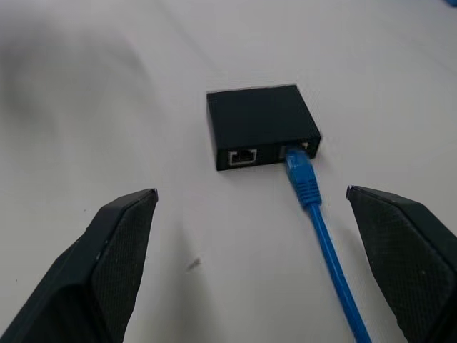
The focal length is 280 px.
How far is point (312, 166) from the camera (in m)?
0.14
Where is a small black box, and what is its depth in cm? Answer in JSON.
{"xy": [254, 124], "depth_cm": 14.8}
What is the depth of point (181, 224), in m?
0.13
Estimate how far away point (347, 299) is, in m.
0.11
